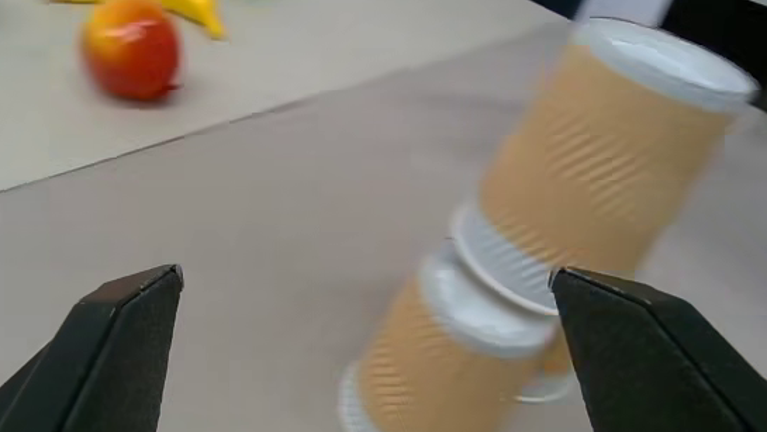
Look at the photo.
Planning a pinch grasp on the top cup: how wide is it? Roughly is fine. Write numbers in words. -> six centimetres
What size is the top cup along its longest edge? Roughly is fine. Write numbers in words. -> nine centimetres
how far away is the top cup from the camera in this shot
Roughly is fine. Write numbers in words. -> sixteen centimetres
